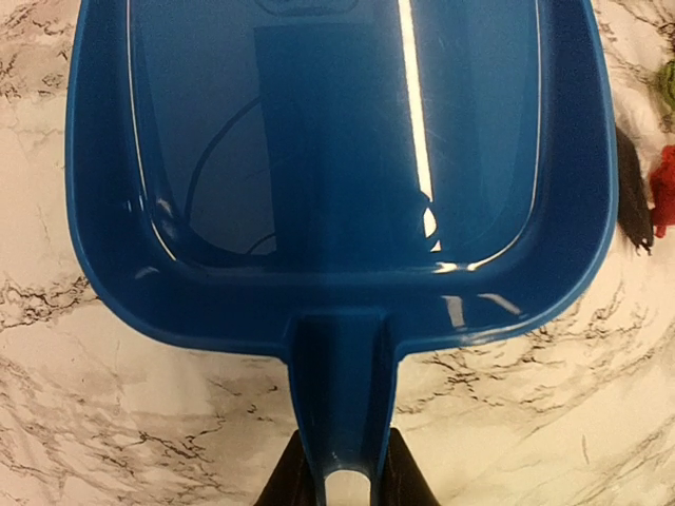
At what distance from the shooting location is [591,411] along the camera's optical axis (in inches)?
5.95

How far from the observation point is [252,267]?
0.09m

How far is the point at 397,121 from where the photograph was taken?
0.259 ft

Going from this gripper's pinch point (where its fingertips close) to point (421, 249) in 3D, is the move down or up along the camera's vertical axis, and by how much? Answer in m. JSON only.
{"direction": "up", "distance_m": 0.056}

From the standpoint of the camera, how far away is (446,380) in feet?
0.46

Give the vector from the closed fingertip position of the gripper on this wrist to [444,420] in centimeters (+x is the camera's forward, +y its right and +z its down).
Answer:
(5.0, 4.3, 1.8)

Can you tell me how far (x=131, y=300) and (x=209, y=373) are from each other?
0.08 metres

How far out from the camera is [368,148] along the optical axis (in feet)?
0.27

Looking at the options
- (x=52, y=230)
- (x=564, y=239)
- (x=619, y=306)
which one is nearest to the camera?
(x=564, y=239)

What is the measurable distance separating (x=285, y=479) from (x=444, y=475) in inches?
4.61

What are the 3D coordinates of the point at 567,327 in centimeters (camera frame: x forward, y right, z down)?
(14.3, 10.5, 3.2)

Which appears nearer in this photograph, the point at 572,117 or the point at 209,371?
the point at 572,117

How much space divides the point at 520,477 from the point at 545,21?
0.664 ft

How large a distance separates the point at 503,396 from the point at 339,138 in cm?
13.4

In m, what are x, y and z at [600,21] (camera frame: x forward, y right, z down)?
(0.128, 0.140, -0.130)

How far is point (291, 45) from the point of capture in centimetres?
7.6

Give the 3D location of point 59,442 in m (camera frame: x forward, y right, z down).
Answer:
(0.130, -0.152, 0.097)

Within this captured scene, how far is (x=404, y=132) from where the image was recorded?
7.9cm

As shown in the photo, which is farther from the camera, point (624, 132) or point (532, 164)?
point (624, 132)

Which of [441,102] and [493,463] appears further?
[493,463]

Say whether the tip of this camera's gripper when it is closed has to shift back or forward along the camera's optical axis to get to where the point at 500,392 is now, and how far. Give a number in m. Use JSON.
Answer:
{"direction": "forward", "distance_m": 0.051}

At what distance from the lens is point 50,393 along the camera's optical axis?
127mm

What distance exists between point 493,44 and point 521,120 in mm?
21

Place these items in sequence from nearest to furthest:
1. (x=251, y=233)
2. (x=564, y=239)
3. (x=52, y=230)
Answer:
1. (x=564, y=239)
2. (x=251, y=233)
3. (x=52, y=230)

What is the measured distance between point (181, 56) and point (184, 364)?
11.3cm

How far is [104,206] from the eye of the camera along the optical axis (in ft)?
0.21

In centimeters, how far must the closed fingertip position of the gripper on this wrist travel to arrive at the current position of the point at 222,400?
6.6
